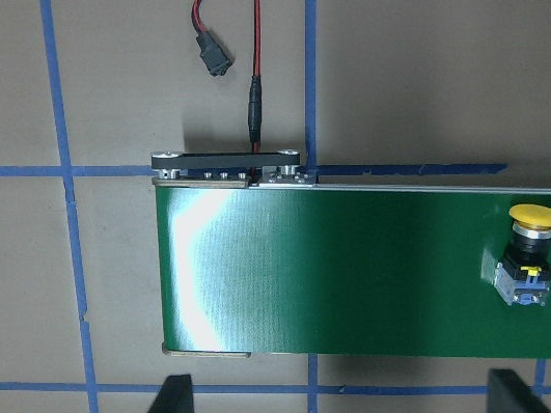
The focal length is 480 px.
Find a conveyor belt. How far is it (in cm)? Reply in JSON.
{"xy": [379, 291], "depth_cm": 41.3}
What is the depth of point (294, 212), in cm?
40.0
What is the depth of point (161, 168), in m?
0.396
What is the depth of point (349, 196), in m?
0.396
